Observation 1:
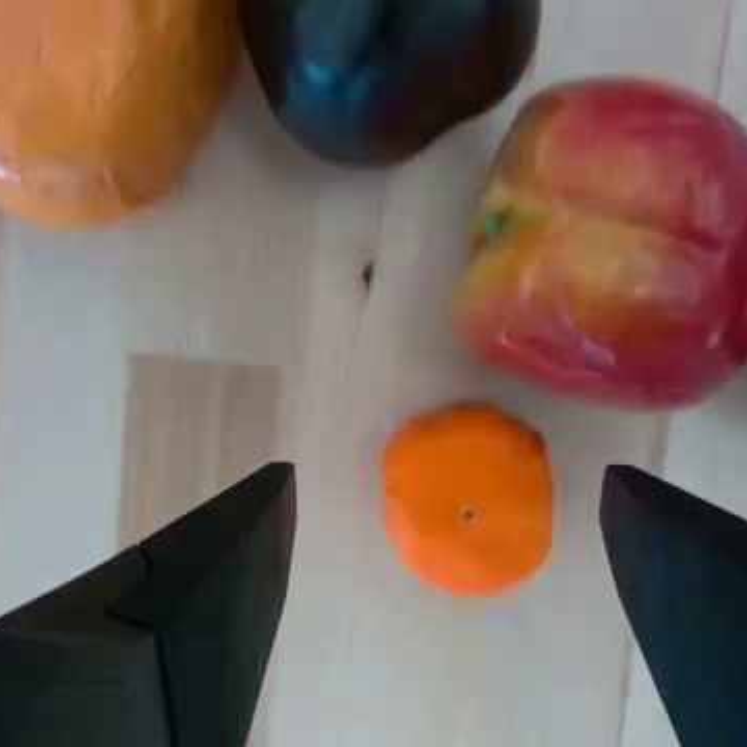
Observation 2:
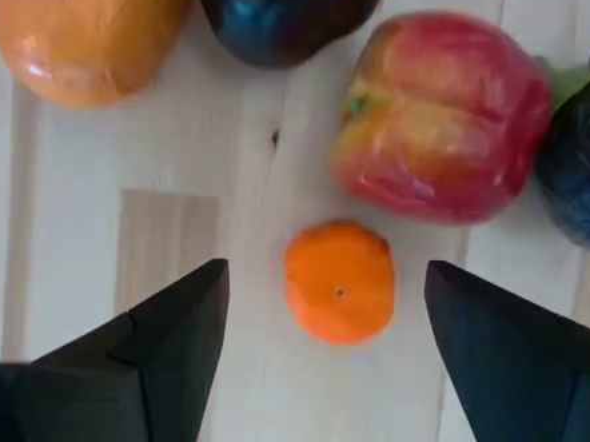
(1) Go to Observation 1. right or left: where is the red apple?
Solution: Right.
